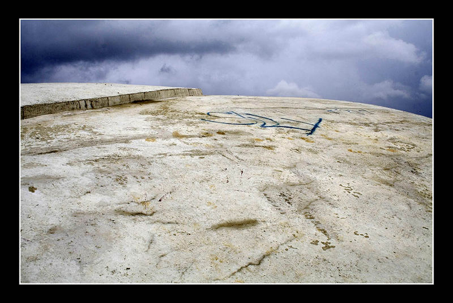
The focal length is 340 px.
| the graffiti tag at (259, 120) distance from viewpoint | 3309mm. |
